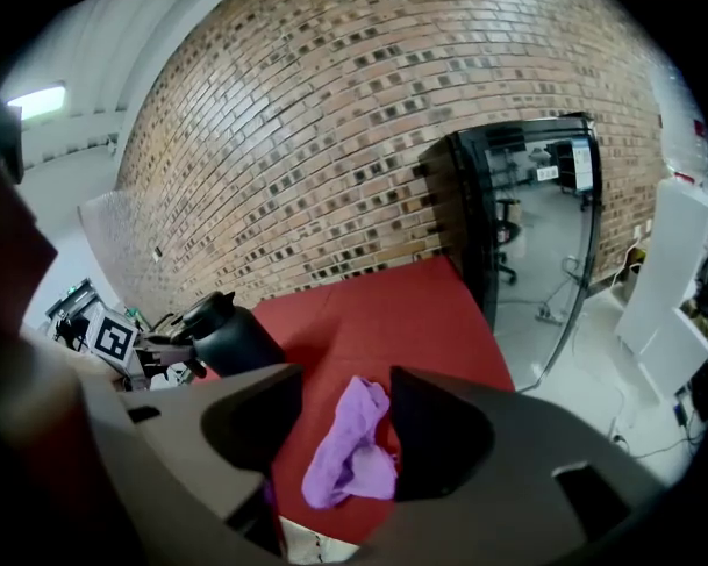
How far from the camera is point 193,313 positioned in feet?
0.747

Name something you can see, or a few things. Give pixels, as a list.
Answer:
- purple cloth [350,460]

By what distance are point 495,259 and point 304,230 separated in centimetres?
75.5

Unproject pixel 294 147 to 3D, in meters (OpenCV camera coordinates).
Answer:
(-0.242, -0.566, 0.589)

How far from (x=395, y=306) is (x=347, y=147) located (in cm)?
61.8

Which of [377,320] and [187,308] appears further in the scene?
[187,308]

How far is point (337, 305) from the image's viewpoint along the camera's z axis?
503 millimetres

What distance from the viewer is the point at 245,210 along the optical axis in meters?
0.779

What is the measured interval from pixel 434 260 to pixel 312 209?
0.557 metres

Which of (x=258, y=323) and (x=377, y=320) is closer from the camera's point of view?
(x=258, y=323)

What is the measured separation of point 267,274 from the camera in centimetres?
99.0

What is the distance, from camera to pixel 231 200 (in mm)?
754

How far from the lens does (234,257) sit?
962mm

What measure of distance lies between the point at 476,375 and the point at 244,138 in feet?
3.627

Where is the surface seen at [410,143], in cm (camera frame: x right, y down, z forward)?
(21.8, -51.8, 53.1)

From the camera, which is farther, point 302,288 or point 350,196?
point 302,288

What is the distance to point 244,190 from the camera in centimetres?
71.7

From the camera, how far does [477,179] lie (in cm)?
24.4
